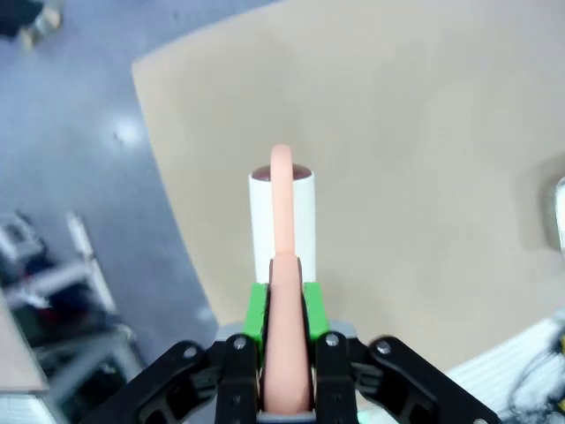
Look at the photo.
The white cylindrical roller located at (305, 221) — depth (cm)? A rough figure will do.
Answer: around 19 centimetres
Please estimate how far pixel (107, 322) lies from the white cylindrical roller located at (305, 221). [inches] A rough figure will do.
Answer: around 60 inches
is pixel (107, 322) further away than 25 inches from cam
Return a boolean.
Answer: true
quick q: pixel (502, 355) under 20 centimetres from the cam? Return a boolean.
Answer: false
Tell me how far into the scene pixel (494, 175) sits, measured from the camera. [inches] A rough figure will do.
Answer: around 15 inches
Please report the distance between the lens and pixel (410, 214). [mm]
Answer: around 399 millimetres
